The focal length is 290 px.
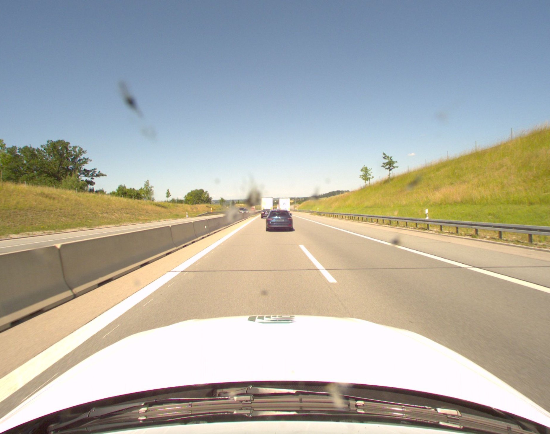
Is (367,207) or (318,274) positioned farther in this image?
(367,207)

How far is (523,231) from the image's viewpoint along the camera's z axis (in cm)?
1083

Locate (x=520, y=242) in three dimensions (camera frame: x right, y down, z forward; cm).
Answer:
(911, 93, 1097)

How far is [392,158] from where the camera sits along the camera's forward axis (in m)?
45.3

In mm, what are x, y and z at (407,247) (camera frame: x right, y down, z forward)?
(4933, 1104, 10887)

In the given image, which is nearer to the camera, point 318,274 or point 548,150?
point 318,274

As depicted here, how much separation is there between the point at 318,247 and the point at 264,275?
4.89 metres

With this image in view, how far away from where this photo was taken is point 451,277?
20.6ft

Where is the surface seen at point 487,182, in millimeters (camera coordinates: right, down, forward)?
(15090, -2485, 20755)

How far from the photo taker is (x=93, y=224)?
1184 inches

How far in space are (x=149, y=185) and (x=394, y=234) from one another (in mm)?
53786

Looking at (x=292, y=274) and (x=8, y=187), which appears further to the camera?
(x=8, y=187)

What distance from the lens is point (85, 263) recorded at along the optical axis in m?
5.85

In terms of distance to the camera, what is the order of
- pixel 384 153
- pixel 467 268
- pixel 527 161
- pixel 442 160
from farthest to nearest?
pixel 384 153 → pixel 442 160 → pixel 527 161 → pixel 467 268

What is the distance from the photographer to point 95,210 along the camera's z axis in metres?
35.9

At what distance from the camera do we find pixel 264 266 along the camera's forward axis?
769 centimetres

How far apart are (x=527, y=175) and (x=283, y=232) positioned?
15.1 meters

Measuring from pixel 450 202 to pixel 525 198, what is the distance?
19.7ft

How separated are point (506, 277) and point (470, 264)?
132cm

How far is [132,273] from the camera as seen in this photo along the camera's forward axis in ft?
23.9

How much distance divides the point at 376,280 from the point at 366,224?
65.0 feet

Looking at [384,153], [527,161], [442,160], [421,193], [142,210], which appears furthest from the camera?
[142,210]

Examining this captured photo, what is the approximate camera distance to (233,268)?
7.39 metres
